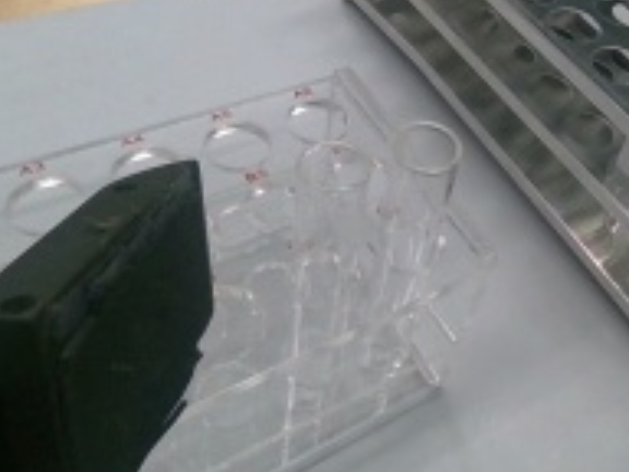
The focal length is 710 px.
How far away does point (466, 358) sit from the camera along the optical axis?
0.24 metres

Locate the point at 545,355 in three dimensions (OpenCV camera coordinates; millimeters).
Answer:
(79, 41, 238)

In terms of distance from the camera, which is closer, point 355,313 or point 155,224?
point 155,224

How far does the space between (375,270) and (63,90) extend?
187 millimetres

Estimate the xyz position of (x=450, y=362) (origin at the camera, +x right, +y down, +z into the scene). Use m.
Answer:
(0.046, 0.042, 0.234)

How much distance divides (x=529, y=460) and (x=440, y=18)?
0.17 m

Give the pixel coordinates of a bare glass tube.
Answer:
(420, 201)

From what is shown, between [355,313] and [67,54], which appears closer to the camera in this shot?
[355,313]

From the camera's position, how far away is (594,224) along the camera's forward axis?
249 mm

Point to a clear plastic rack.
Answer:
(31, 201)

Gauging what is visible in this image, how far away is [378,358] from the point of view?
20.2 cm

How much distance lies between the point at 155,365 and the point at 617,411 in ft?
0.62

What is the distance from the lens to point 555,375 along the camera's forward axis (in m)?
0.23

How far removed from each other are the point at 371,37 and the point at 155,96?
0.10m

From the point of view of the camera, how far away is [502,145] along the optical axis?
27.4 centimetres

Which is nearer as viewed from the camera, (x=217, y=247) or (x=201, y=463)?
(x=217, y=247)

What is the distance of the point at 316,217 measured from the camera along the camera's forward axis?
0.594 feet

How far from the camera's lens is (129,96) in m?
0.30

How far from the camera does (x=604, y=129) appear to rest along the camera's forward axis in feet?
0.78
